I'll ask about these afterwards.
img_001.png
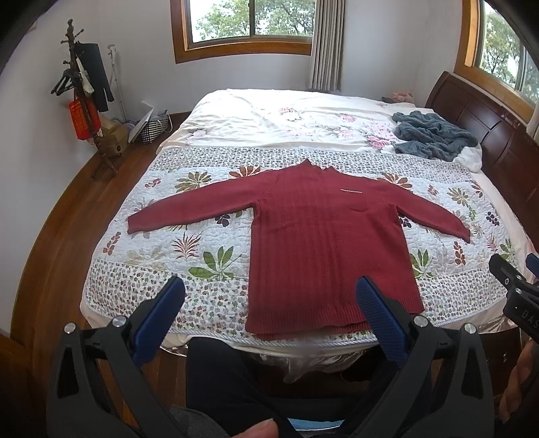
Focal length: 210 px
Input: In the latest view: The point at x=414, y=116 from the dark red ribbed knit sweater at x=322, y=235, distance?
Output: 120.2 cm
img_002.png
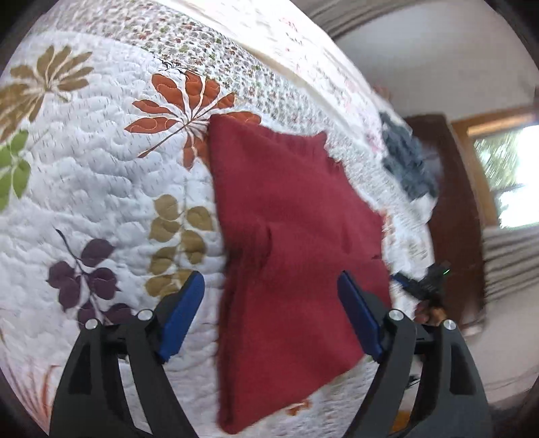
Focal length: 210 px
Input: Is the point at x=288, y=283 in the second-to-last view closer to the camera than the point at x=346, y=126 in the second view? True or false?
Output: True
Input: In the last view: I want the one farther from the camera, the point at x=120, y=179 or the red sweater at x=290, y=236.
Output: The red sweater at x=290, y=236
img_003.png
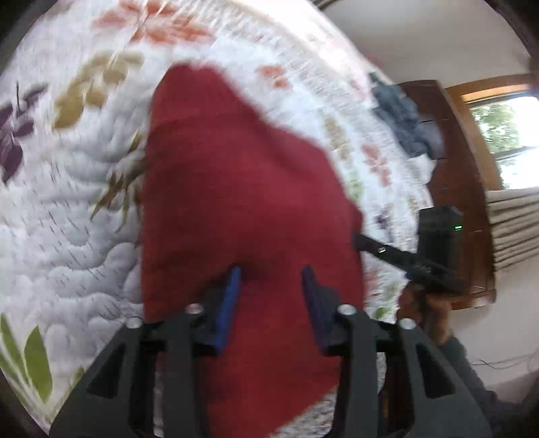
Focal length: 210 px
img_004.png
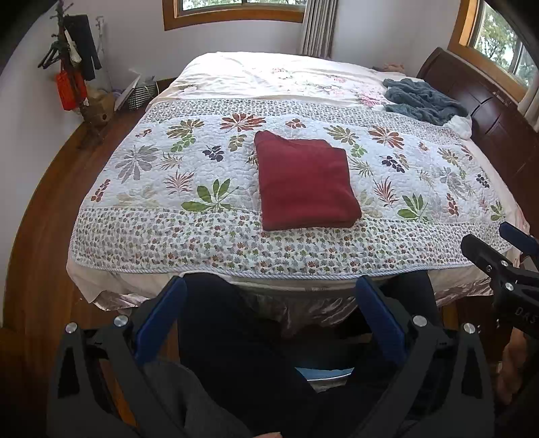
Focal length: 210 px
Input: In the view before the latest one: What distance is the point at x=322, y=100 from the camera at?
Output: 36.4 cm
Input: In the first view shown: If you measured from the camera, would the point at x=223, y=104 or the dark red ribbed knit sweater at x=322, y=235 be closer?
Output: The dark red ribbed knit sweater at x=322, y=235
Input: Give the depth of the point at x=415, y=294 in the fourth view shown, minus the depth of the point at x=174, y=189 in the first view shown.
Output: -33.7 cm
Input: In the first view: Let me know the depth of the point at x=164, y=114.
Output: 189.5 cm
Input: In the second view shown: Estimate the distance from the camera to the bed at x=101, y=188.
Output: 11.3 cm
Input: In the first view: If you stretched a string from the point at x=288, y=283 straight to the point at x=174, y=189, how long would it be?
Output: 52.8 cm
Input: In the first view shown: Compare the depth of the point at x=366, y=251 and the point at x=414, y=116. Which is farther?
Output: The point at x=414, y=116
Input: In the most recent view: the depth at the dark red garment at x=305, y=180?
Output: 49.7 cm
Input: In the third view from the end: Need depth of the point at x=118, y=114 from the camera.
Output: 12.5 cm
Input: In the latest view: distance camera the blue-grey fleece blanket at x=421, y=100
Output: 88.1 cm
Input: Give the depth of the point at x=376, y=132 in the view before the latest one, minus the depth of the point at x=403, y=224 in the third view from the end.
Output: -18.9 cm
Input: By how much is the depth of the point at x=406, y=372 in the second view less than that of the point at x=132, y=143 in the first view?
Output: 194.4 cm
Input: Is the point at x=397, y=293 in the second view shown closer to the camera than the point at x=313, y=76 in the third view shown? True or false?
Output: False
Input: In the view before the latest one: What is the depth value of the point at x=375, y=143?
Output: 52.4 cm
